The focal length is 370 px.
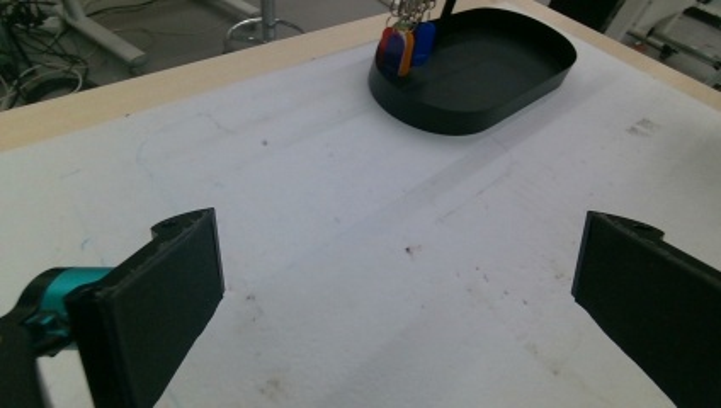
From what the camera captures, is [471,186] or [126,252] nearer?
[126,252]

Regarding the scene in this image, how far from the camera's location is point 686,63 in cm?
184.9

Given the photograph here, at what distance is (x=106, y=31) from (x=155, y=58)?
188 mm

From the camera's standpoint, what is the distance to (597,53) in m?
0.534

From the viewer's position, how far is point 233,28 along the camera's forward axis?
140.0 centimetres

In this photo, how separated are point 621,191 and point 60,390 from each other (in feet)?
1.446

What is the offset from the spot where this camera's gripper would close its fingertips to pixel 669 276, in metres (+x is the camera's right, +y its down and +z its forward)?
(0.048, 0.007, -0.043)

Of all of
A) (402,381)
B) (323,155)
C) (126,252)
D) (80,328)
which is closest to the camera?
(80,328)

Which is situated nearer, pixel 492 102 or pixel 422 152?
pixel 422 152

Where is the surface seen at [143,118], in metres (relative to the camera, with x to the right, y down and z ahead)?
(-0.186, -0.073, 0.317)

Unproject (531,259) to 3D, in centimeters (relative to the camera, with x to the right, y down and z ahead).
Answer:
(13.1, 4.3, 27.8)

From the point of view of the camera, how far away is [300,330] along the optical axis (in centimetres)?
21.9

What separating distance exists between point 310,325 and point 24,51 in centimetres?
169.0

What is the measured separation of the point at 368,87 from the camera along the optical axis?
396 mm

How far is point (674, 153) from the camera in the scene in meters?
0.397

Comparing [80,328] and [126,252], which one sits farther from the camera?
[126,252]

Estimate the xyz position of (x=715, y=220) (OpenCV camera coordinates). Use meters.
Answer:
(0.329, 0.016, 0.338)

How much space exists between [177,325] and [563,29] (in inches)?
28.23

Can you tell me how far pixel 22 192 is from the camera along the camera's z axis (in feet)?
0.826

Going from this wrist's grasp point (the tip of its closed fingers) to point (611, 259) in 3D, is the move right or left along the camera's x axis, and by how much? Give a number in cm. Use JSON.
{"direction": "right", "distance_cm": 4.7}

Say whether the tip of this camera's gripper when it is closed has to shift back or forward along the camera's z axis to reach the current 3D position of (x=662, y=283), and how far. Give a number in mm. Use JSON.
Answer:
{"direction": "back", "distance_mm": 41}

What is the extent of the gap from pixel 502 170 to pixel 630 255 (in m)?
0.274

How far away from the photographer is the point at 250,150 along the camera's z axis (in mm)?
310

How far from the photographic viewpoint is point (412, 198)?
30.1cm

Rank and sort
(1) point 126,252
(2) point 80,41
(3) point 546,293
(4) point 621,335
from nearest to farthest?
(4) point 621,335 → (1) point 126,252 → (3) point 546,293 → (2) point 80,41

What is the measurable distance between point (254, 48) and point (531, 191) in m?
0.356

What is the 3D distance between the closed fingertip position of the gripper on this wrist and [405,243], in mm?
162
